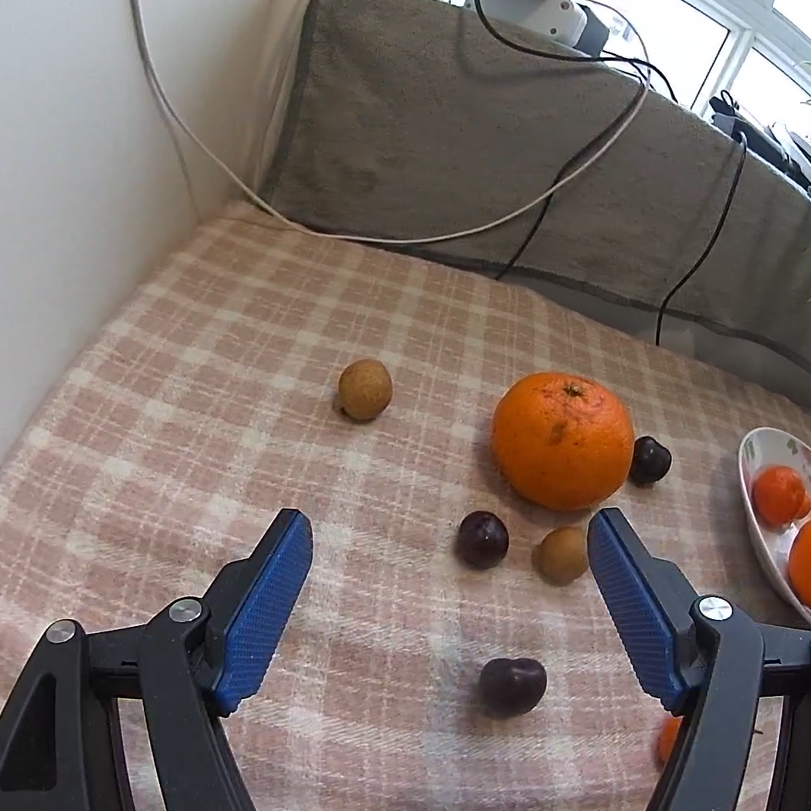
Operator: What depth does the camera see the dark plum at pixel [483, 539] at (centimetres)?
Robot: The depth is 19.0 centimetres.
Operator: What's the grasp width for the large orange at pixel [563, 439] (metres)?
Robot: Best guess: 0.070 metres.
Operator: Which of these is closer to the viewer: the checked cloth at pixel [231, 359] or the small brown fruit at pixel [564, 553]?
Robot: The small brown fruit is the nearer one.
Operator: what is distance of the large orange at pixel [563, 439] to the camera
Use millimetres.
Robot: Roughly 203 millimetres from the viewpoint.
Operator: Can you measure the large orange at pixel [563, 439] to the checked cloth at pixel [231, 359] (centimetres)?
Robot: 17.1 centimetres
